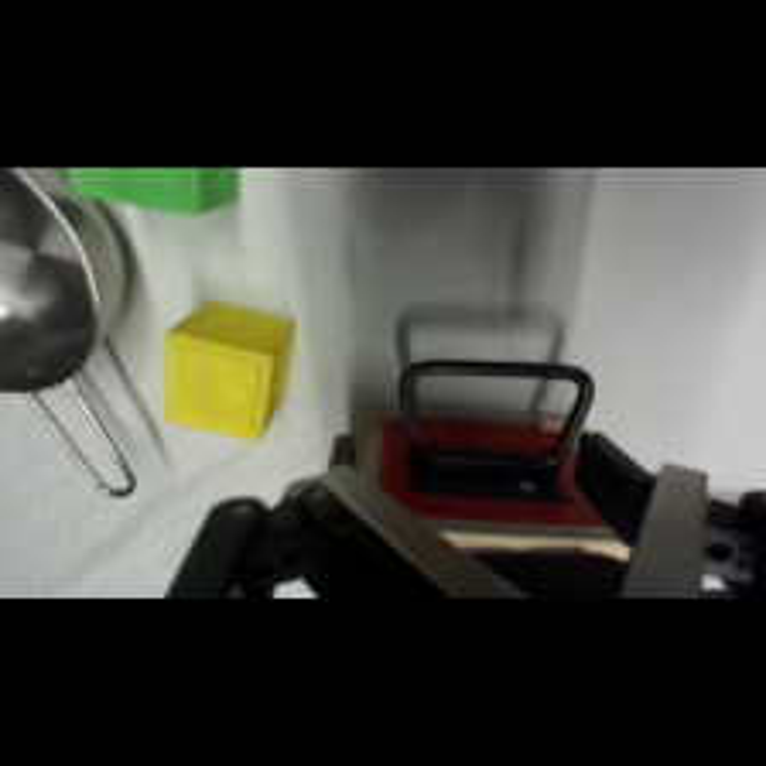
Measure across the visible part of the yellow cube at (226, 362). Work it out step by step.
Real span ≈ 7.3 cm
Endpoints: (212, 428), (239, 307)
Apparent span = √((239 - 212)² + (428 - 307)²) = 124 px
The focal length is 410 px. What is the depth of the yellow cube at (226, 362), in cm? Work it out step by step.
Depth = focal length × real span / apparent span = 410 × 7.3 / 124 = 24.1 cm
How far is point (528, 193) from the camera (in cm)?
22.5
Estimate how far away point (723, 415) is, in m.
0.285
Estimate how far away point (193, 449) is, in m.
0.313
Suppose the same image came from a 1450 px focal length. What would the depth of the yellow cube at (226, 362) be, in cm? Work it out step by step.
Depth = focal length × real span / apparent span = 1450 × 7.3 / 124 = 85.4 cm
